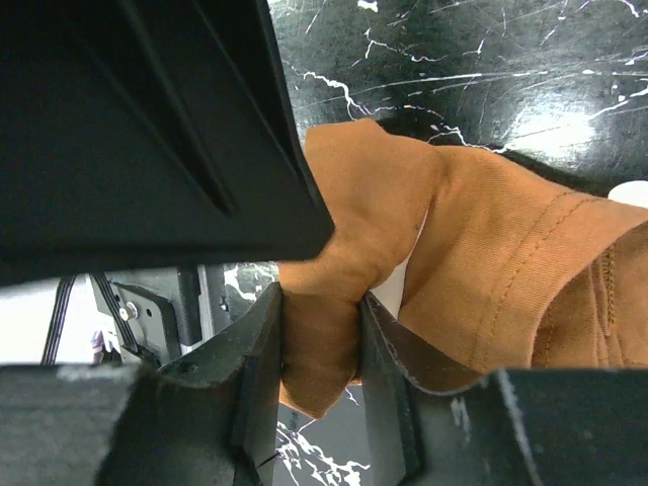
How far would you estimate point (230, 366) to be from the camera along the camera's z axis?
0.244 feet

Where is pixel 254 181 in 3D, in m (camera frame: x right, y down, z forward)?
(-0.016, -0.014, 0.085)

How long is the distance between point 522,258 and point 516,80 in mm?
55

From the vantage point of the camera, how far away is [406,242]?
0.413ft

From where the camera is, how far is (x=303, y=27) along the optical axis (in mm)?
154

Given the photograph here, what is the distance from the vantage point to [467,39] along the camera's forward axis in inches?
4.84

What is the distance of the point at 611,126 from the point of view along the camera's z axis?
10.8cm

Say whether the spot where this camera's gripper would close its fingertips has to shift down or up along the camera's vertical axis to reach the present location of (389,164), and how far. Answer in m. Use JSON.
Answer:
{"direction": "up", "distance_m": 0.045}

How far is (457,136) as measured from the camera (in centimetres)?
13.3

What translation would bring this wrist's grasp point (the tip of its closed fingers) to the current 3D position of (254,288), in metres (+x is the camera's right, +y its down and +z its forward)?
(-0.038, 0.003, 0.064)

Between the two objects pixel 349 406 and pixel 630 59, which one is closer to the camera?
pixel 630 59

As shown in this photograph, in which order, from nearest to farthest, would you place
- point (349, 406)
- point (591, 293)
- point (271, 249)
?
point (271, 249) → point (591, 293) → point (349, 406)

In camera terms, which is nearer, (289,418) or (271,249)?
(271,249)

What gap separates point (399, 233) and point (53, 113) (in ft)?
0.31

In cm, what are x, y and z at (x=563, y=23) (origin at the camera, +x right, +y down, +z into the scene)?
(6.5, -6.2, 10.8)

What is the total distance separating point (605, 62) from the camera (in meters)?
0.10

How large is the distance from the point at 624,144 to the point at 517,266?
0.151 ft

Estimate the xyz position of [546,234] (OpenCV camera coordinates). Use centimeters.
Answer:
(5.6, -0.3, 10.0)

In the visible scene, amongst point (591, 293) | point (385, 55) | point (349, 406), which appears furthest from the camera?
point (349, 406)

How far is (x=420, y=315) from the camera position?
0.13 meters

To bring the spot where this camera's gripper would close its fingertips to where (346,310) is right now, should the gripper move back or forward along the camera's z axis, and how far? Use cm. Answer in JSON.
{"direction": "back", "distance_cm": 2.4}

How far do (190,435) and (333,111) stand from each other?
134mm

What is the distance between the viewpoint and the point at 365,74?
0.14 m

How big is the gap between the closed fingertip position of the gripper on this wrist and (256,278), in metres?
0.07

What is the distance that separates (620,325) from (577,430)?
0.341 feet

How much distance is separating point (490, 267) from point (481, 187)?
0.02 meters
